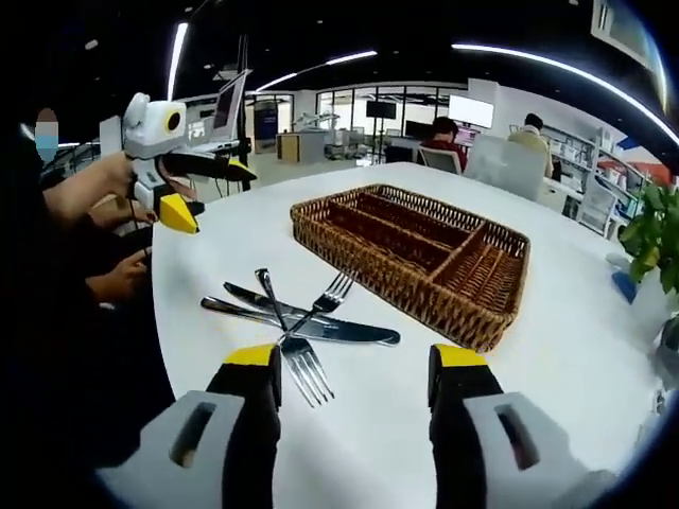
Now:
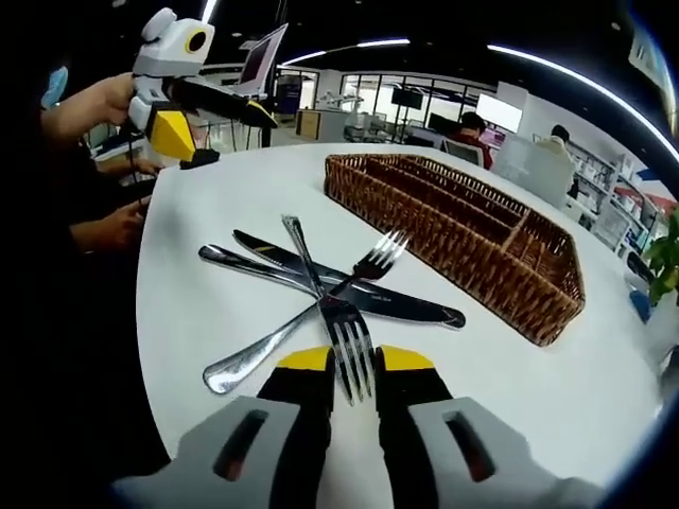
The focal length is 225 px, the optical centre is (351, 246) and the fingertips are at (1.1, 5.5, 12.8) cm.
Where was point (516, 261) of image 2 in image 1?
[438, 288]
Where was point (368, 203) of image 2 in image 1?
[326, 246]
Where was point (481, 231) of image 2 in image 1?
[424, 257]
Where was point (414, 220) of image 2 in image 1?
[358, 260]
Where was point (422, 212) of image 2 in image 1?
[363, 254]
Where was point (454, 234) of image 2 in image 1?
[388, 271]
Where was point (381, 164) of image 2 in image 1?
[339, 204]
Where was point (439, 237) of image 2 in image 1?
[378, 272]
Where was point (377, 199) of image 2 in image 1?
[331, 244]
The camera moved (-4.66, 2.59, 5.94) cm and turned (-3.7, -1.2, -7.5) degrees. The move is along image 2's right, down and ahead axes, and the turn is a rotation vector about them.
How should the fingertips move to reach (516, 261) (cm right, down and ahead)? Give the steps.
Same point in image 1: (438, 288)
Lens distortion: too large to triangulate
Depth ~ 14.0 cm
Right of the camera ~ 12.8 cm
Down from the camera ~ 1.2 cm
From the fingertips = (right, down, depth) - fingertips = (12.8, 1.2, 14.0) - (1.1, 5.5, 12.8) = (11.7, -4.3, 1.2) cm
Between the fingers? no
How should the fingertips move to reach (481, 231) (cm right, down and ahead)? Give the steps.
Same point in image 1: (424, 257)
Lens distortion: too large to triangulate
Depth ~ 23.4 cm
Right of the camera ~ 15.4 cm
Down from the camera ~ -1.7 cm
From the fingertips = (right, down, depth) - fingertips = (15.4, -1.7, 23.4) - (1.1, 5.5, 12.8) = (14.3, -7.2, 10.6) cm
Between the fingers? no
